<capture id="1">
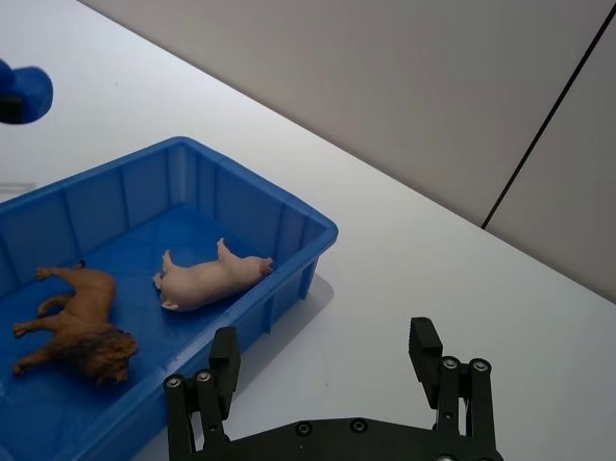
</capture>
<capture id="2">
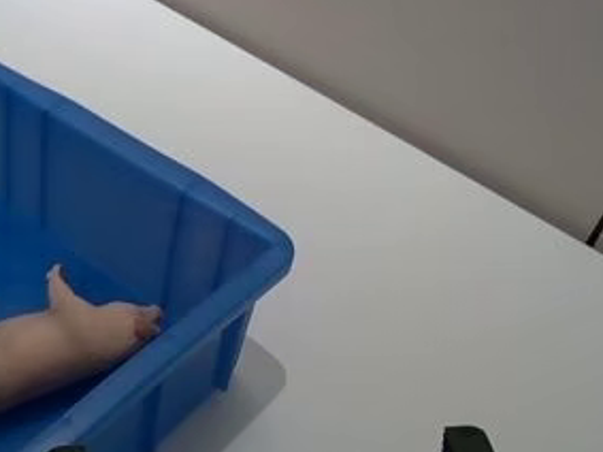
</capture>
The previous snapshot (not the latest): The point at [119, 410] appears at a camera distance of 188 millimetres.
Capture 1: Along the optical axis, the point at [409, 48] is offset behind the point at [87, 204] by 135 millimetres.
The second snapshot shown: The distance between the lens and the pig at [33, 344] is 303 millimetres.
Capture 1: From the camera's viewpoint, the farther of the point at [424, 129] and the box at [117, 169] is the point at [424, 129].
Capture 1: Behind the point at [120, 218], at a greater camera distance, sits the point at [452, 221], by 123 millimetres.
